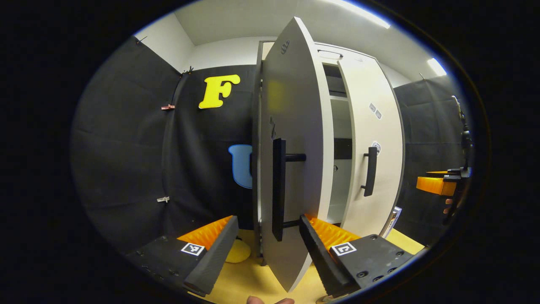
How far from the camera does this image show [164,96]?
2.175ft

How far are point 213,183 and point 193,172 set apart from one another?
170mm

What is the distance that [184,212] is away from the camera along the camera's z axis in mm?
782

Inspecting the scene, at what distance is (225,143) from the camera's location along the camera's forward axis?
865 millimetres

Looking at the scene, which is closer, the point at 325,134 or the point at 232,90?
the point at 325,134

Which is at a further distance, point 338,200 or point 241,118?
point 241,118

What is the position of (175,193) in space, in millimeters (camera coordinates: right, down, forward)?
(-670, 324, 757)

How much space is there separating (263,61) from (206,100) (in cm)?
63.2

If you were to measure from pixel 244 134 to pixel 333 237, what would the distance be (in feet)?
2.785

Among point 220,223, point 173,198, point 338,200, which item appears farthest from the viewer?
point 173,198

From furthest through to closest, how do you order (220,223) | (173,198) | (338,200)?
1. (173,198)
2. (338,200)
3. (220,223)

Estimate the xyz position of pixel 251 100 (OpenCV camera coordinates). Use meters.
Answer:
(-0.124, -0.418, 0.868)

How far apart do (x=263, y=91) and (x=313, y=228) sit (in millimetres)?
393

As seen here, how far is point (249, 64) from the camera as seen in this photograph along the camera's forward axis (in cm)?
87.1

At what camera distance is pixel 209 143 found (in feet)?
2.781

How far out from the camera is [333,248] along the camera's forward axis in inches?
2.43

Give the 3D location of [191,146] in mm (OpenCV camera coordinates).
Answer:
(-536, -54, 816)

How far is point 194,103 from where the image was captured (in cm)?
81.5

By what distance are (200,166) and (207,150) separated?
13.3 centimetres

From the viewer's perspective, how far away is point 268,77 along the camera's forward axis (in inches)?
12.19

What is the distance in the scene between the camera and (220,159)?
863 mm

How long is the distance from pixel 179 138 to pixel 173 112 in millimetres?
235
